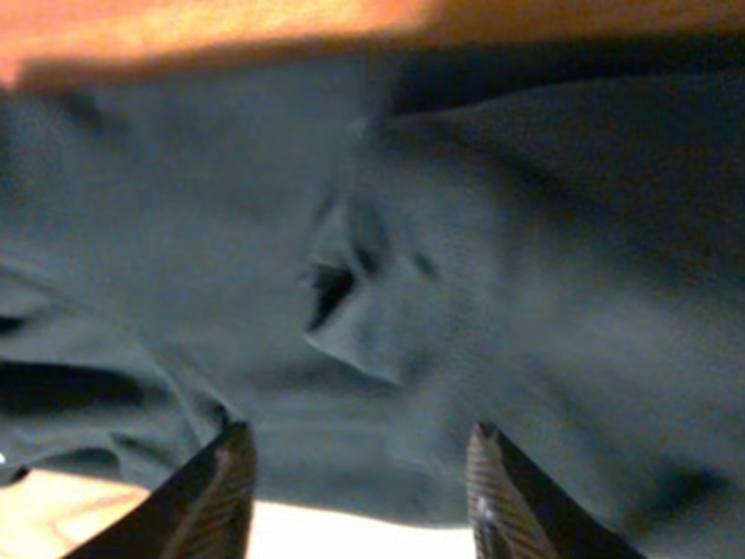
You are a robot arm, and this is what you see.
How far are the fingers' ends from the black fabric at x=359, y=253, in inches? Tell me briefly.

3.0 inches.

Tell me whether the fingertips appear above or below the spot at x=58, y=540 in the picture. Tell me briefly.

In the picture, the fingertips are above the spot at x=58, y=540.

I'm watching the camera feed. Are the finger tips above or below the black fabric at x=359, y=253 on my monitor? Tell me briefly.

In the frame, the finger tips are below the black fabric at x=359, y=253.

